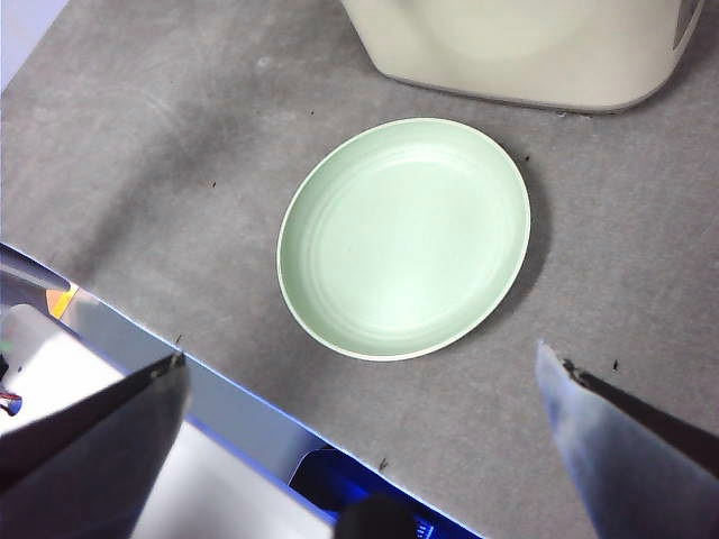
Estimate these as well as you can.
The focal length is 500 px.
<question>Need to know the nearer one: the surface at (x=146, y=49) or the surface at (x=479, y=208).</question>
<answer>The surface at (x=479, y=208)</answer>
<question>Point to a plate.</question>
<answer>(x=404, y=236)</answer>
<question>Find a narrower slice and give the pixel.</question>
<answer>Not in view</answer>
